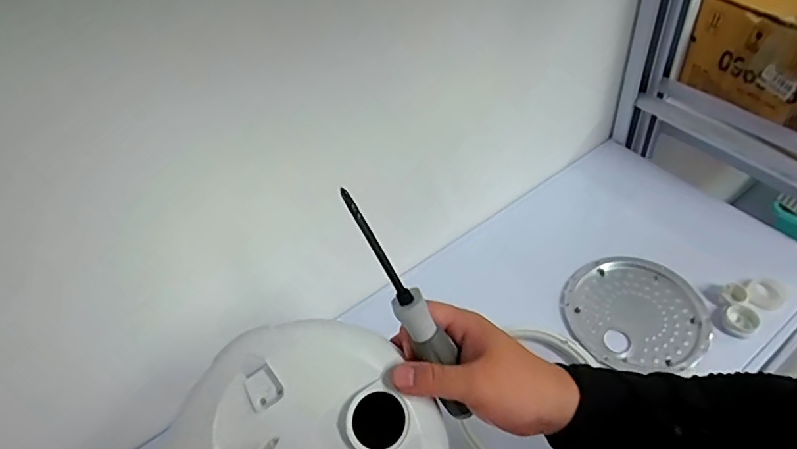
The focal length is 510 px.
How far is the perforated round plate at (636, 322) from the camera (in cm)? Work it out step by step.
Edge pixels: (560, 313), (710, 314)
True span ≈ 20.9 cm
Span in the image = √((710 − 560)² + (314 − 313)²) = 150 px
Depth = focal length × true span / span in the image = 510 × 20.9 / 150 = 71.1 cm
